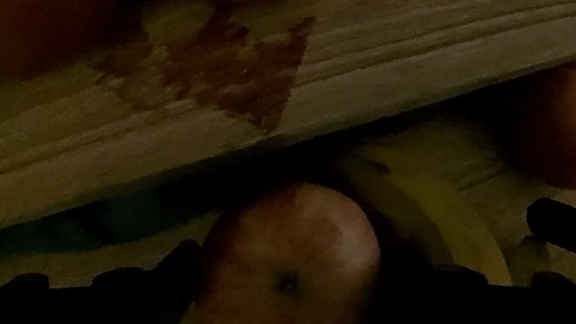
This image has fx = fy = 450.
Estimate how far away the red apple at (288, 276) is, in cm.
13.7
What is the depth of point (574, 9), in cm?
15.5
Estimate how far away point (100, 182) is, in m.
0.118
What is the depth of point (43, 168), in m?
0.116
